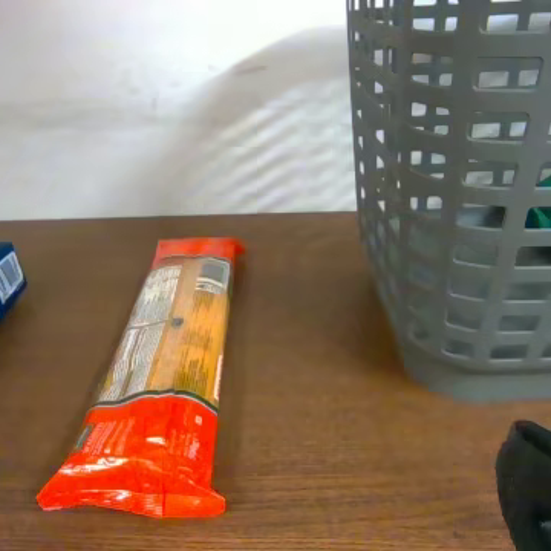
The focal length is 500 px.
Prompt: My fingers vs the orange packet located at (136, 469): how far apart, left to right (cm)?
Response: My estimate is 6.3 cm to the left.

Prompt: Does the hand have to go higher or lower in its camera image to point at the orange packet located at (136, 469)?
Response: Down, toward the orange packet located at (136, 469).

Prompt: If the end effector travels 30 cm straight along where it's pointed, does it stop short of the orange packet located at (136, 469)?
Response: No.

